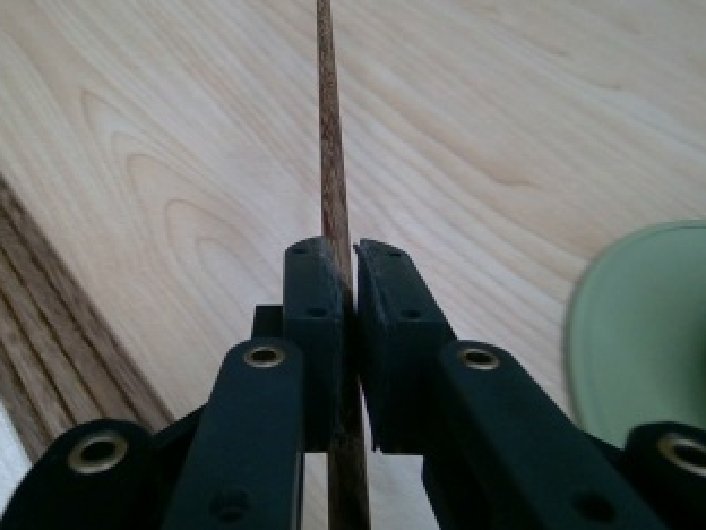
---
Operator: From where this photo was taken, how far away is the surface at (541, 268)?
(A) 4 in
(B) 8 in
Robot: (B)
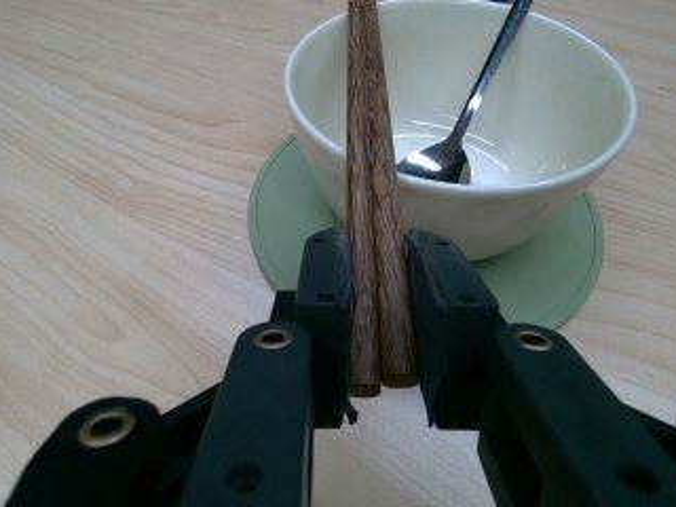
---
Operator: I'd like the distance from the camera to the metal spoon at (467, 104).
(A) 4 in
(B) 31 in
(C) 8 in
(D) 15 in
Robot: (C)
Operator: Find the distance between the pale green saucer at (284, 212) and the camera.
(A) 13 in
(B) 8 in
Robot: (B)
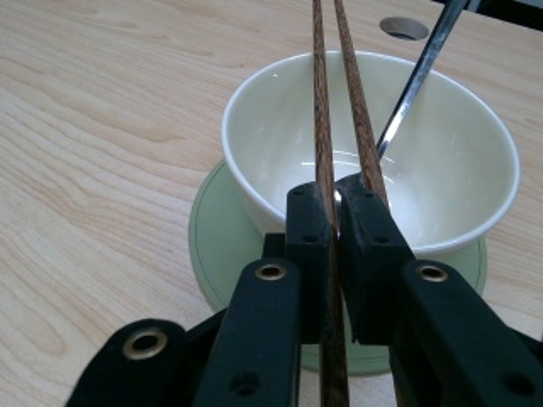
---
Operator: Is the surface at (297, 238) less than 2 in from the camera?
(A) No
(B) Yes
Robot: (A)
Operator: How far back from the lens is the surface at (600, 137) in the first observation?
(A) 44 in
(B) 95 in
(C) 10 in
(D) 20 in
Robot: (C)
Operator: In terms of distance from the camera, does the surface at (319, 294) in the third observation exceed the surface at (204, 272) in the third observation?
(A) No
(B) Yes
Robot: (A)
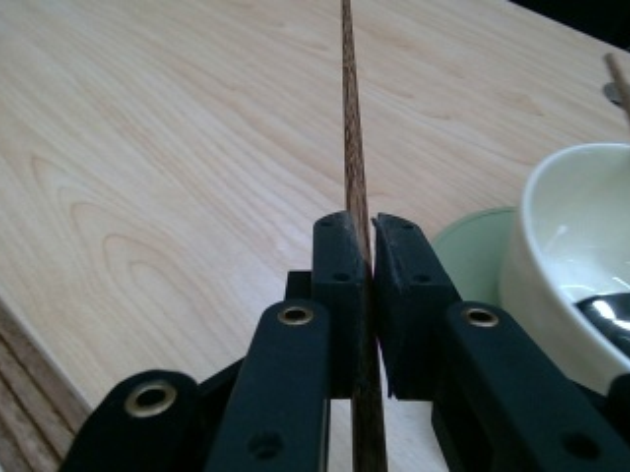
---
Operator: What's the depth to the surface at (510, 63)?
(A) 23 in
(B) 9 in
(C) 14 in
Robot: (C)
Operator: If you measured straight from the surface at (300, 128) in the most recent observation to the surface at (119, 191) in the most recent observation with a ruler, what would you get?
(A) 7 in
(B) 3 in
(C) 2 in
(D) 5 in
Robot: (D)
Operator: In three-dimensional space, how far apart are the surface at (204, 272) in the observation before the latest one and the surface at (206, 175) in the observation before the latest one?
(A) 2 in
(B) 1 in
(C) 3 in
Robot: (C)
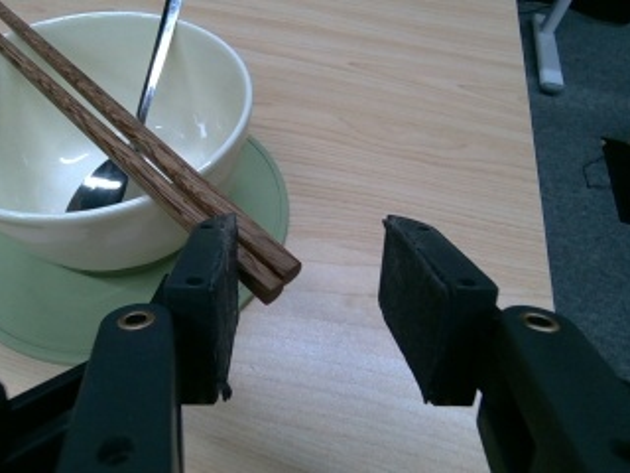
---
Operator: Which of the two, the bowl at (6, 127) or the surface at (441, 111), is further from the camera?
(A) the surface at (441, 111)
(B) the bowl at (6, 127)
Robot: (A)
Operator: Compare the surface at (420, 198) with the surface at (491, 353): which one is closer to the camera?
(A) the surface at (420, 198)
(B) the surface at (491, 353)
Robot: (B)
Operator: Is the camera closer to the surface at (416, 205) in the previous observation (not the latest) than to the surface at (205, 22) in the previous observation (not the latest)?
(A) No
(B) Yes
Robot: (B)
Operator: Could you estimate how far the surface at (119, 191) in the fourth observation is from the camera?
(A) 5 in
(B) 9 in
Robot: (B)
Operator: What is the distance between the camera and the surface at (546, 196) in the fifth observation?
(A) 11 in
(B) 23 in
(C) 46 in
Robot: (C)
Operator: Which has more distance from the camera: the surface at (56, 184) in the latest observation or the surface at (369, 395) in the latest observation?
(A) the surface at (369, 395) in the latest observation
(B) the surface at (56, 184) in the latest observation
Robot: (B)
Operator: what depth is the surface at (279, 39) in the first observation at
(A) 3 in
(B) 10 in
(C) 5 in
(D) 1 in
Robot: (B)
